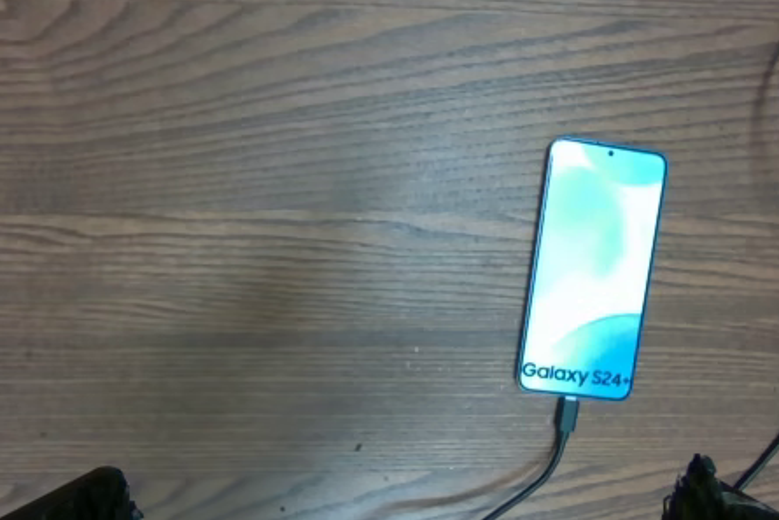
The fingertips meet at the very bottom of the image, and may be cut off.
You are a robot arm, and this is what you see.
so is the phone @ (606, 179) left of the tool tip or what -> No.
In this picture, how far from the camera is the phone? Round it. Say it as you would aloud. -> Thirty-five centimetres.
